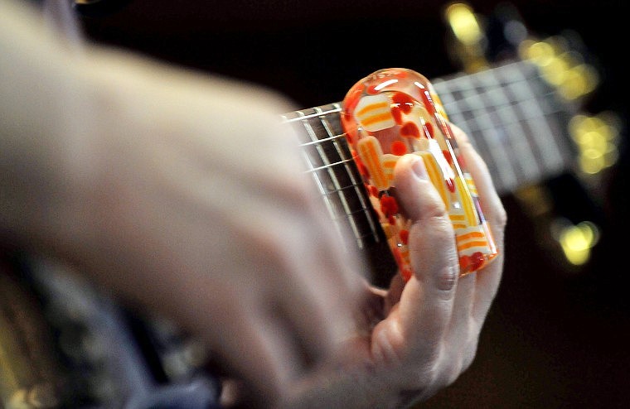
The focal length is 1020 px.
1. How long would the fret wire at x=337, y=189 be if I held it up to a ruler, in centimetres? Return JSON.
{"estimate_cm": 5.0}
